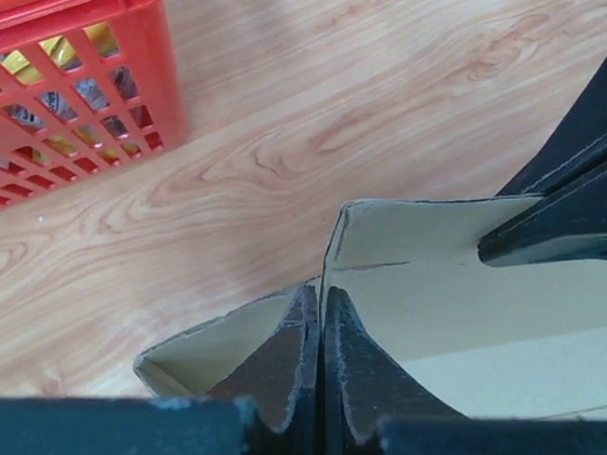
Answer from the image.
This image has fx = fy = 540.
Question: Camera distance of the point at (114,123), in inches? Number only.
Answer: 11.5

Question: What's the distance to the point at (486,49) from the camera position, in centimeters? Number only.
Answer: 40.0

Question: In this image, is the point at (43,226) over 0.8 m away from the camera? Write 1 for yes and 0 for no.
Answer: 0

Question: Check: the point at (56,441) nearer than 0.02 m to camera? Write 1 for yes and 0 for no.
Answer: 0

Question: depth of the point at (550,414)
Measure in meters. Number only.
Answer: 0.345

